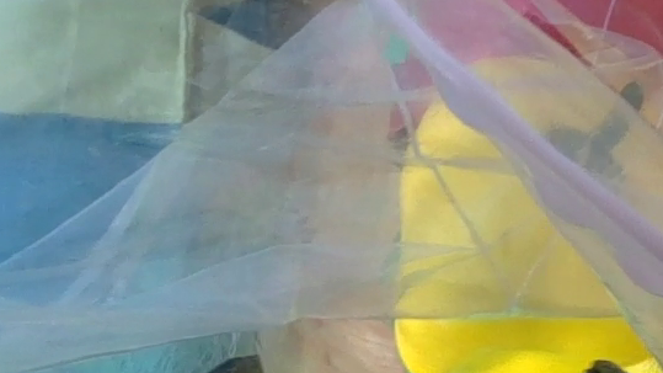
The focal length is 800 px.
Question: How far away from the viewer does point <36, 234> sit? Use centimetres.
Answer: 40.4 cm.

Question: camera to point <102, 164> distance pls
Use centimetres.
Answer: 39.8 cm.

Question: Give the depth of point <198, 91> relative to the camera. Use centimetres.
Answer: 39.3 cm.

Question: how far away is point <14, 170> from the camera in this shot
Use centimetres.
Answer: 40.7 cm.

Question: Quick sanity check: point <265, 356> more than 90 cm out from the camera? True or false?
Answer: False.

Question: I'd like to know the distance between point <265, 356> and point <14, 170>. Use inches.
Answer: 6.7 in.

